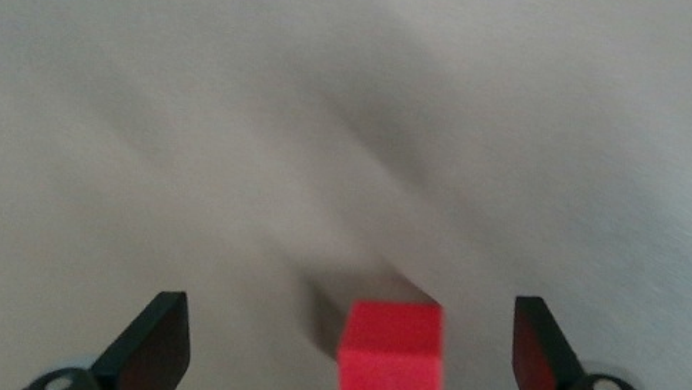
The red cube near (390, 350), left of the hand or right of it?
right
